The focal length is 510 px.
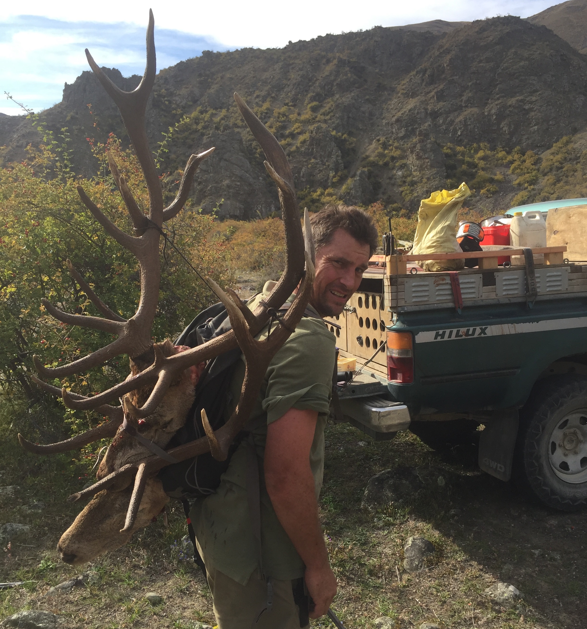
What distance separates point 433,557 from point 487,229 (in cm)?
319

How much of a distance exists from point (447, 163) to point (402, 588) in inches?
1946

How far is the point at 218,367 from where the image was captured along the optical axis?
66.9 inches

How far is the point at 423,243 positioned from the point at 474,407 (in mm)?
1361

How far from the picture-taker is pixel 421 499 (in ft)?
13.6

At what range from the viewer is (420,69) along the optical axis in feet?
212

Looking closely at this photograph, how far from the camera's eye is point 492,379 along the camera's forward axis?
12.2ft

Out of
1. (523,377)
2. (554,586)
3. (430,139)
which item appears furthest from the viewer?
(430,139)

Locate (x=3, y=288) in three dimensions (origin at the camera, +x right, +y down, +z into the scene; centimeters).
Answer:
(-309, -28, 539)

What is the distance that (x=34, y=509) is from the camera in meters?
4.35

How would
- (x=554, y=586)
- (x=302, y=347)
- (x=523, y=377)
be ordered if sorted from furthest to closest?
(x=523, y=377)
(x=554, y=586)
(x=302, y=347)

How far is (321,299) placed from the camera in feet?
6.50

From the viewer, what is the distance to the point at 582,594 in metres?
3.12

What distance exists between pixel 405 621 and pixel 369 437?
2822 millimetres

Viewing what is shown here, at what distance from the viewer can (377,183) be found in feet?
161

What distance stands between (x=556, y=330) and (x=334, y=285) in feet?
8.55

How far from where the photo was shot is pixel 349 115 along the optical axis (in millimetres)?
57375

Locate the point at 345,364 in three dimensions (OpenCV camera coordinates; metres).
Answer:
(0.41, 0.40, 4.02)

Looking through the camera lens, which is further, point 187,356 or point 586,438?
point 586,438

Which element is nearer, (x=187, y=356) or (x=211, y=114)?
(x=187, y=356)

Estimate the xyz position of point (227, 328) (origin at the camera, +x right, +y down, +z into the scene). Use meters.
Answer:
(-0.23, 0.05, 1.77)

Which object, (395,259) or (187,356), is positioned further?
(395,259)

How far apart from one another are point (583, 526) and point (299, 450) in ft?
11.2
